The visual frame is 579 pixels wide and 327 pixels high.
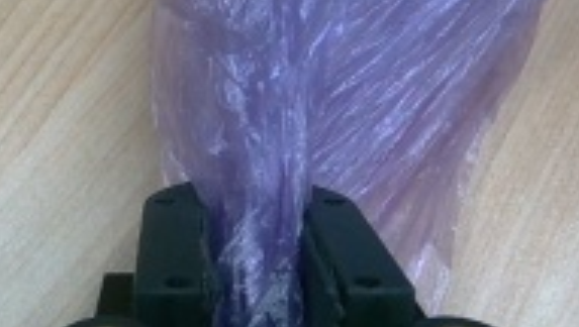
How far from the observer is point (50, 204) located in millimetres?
116

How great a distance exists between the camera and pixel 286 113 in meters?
0.105

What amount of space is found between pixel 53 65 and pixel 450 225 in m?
0.082

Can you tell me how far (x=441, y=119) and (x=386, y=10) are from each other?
0.076ft

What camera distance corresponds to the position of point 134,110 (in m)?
0.126

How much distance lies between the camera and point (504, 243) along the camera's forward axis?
12.3 cm

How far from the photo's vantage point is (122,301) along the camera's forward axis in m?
0.086

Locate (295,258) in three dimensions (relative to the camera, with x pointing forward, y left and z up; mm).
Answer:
(94, -1, -14)

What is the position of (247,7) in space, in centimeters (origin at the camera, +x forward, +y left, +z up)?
(11.7, 0.8, 2.7)

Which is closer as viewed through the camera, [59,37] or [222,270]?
[222,270]

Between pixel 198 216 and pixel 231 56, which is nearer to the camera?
pixel 198 216

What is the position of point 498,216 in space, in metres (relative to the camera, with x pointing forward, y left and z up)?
(0.125, -0.037, -0.010)

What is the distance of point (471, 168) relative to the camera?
4.68 inches

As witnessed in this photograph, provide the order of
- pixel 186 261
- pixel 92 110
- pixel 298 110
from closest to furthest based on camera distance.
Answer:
pixel 186 261 < pixel 298 110 < pixel 92 110

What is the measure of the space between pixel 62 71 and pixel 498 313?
0.093 m

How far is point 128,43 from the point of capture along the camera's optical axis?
0.439 feet

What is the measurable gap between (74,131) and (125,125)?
10 mm

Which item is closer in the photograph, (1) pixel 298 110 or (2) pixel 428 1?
(1) pixel 298 110

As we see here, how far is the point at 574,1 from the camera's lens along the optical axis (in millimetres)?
148

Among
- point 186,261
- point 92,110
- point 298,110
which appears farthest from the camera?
point 92,110

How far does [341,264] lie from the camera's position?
8.1 centimetres
